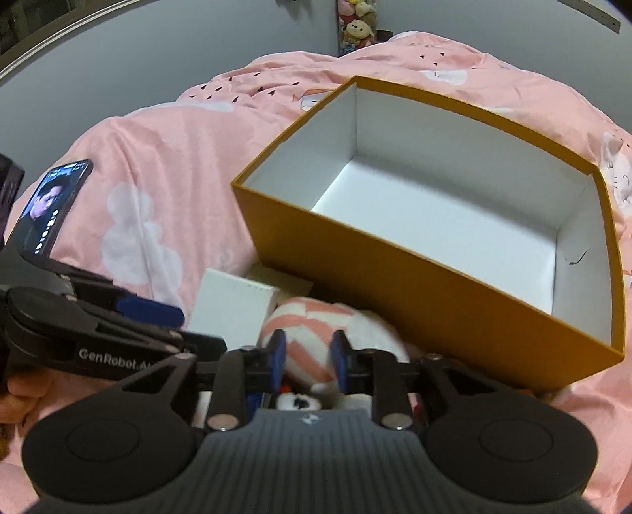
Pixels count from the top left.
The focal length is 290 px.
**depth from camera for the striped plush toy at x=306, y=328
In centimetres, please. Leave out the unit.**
16.9

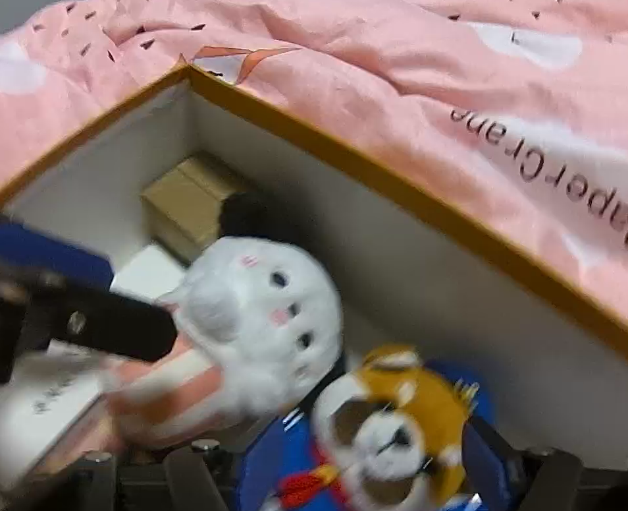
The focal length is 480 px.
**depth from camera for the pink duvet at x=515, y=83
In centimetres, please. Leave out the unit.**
36.9

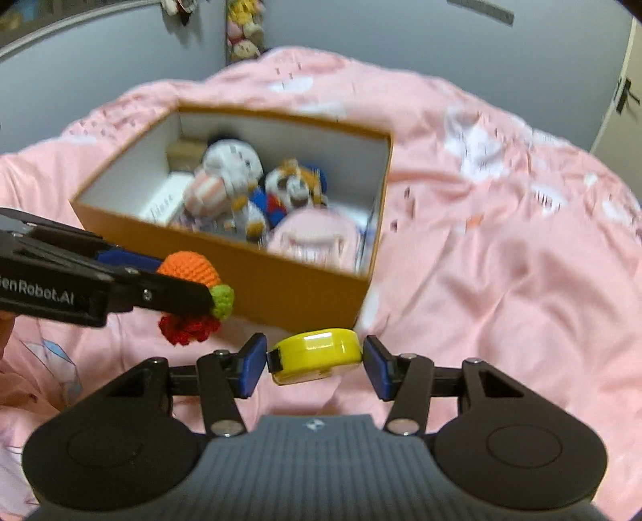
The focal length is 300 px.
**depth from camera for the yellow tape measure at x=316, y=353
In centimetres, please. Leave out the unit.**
13.0

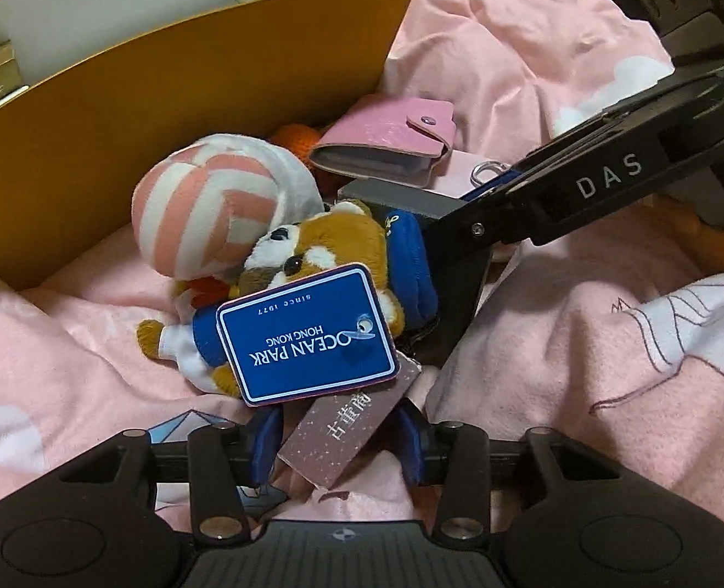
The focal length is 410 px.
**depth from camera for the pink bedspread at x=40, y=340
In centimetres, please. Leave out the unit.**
13.9

